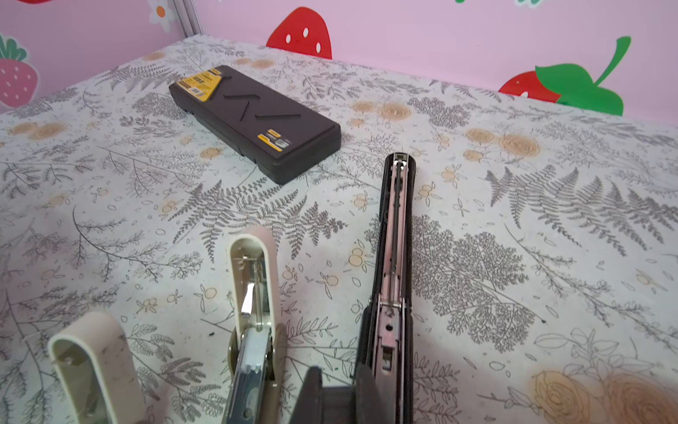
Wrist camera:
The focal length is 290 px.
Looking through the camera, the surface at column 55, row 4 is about 47 centimetres away.
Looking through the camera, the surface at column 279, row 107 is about 34 centimetres away.
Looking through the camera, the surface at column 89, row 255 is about 24 centimetres away.
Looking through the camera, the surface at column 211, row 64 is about 51 centimetres away.
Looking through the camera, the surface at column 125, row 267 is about 23 centimetres away.
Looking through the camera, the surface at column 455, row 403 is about 16 centimetres away.
